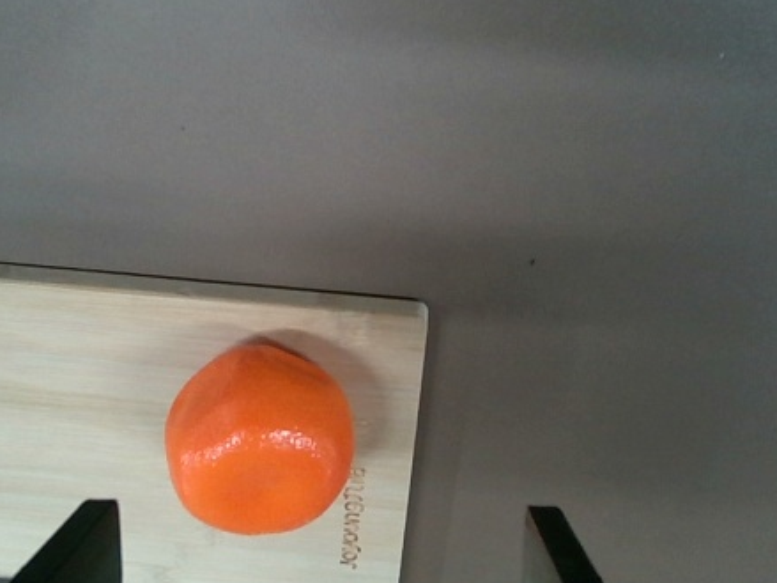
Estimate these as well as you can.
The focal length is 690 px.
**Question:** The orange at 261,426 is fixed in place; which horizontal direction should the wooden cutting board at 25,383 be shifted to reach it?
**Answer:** Right

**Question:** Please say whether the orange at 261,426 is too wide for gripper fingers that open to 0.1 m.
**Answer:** No

